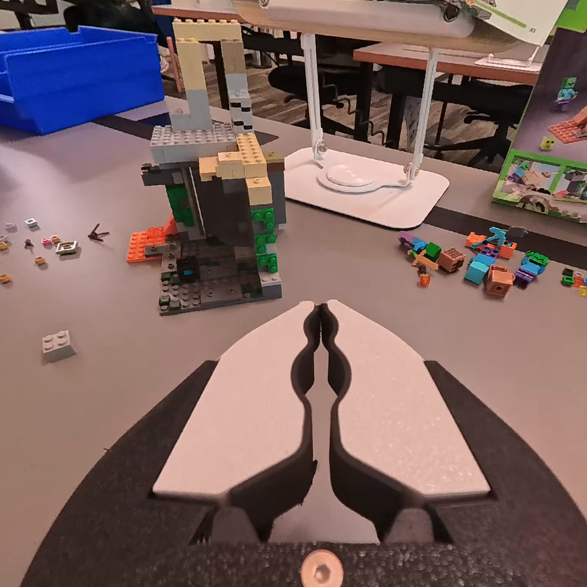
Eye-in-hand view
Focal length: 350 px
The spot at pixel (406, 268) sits 32.2 cm from the camera.
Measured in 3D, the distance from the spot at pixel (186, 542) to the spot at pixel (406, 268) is 30.1 cm.
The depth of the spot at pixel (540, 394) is 21.1 cm.
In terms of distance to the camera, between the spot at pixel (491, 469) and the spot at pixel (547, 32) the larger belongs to the spot at pixel (547, 32).
